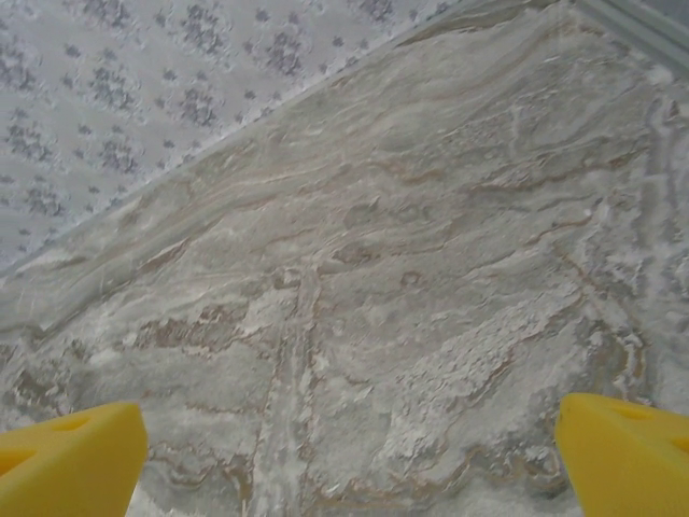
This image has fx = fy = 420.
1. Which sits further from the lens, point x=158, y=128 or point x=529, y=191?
Point x=158, y=128.
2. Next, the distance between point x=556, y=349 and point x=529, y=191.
About 116 millimeters.
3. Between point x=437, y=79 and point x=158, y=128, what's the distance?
About 316 millimeters.
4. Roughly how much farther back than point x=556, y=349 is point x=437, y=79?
About 152 millimeters.
